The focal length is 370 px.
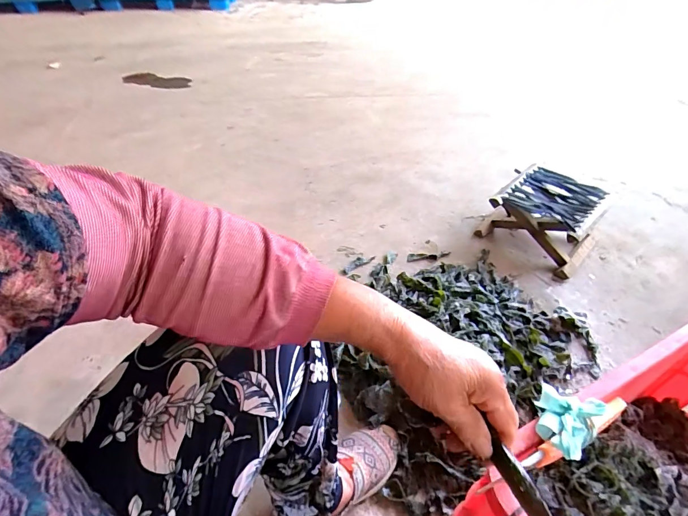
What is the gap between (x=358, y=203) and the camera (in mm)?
1162

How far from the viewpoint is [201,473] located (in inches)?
11.34

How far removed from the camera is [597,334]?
2.628 ft

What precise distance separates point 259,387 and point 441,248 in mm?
790

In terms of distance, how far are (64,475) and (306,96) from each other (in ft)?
5.59

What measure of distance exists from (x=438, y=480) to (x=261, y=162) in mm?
1157

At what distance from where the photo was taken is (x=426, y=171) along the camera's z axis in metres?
1.26

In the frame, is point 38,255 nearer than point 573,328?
Yes

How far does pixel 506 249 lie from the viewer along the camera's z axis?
3.293ft

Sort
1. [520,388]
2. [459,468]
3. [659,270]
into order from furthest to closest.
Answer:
[659,270]
[520,388]
[459,468]

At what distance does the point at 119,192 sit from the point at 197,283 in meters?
0.07

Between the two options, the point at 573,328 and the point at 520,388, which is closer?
the point at 520,388

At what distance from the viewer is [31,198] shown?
0.18 metres

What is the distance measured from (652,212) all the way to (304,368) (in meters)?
1.32

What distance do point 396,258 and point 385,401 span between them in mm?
414

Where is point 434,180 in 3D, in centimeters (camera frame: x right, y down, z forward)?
(30.5, -26.0, 123.8)

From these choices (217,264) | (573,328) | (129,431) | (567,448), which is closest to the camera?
(217,264)

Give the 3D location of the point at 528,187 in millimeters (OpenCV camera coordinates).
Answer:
(489, -187, 975)

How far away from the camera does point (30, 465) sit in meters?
0.20

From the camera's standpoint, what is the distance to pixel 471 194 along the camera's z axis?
1.17 metres

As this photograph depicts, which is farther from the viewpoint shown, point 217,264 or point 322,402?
point 322,402

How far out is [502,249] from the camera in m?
1.00

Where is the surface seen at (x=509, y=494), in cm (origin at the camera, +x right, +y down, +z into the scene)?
(13.9, 19.9, 31.0)
